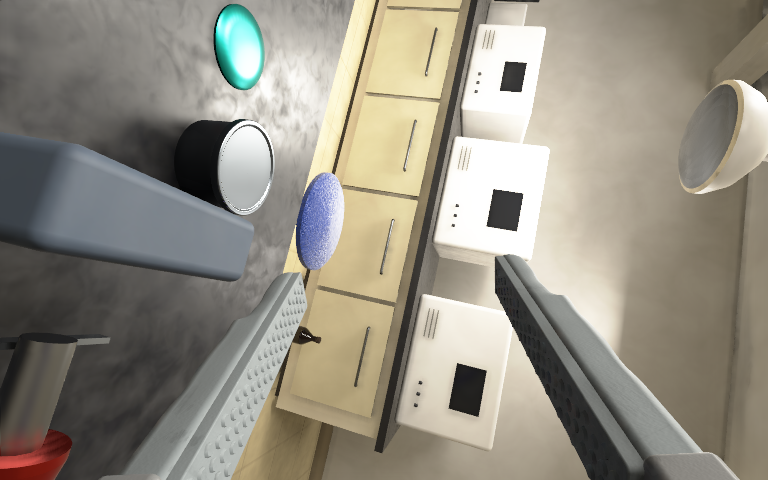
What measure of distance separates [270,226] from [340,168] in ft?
7.293

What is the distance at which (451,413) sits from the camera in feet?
8.019

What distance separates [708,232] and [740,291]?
1.714ft

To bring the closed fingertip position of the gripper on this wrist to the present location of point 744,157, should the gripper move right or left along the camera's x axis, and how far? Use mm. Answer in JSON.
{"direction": "right", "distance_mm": 1510}

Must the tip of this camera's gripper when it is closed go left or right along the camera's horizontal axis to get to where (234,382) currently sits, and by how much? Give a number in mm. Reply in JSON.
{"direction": "left", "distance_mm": 44}

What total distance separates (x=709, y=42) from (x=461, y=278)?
317.4 cm

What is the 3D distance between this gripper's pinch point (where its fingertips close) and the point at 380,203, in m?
2.504

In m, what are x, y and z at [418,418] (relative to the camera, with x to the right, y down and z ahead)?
(0.218, 1.127, 2.479)

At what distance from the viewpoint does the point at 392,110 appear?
277.6 centimetres

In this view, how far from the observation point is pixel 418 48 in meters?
2.831

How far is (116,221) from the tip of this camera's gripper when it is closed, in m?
0.127

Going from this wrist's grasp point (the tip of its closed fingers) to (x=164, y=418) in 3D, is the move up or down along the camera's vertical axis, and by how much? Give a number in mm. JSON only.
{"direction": "down", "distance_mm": 23}

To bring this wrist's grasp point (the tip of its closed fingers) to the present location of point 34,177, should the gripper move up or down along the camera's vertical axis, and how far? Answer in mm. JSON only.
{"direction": "up", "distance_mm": 42}

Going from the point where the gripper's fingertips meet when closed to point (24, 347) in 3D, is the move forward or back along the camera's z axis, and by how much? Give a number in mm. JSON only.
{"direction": "forward", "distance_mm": 39}

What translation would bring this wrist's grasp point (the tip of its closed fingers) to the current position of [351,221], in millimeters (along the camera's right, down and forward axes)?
(-227, -144, 2508)

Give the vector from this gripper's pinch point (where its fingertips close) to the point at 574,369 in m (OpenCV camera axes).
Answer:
(0.039, 0.013, -0.075)

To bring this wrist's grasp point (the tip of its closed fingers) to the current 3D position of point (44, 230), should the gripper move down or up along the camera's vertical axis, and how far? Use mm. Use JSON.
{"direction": "up", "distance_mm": 21}

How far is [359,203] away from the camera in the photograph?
105.88 inches

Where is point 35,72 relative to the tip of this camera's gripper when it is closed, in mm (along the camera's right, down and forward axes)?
(-258, -139, 117)

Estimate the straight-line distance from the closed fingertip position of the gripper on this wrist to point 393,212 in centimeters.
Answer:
246.7
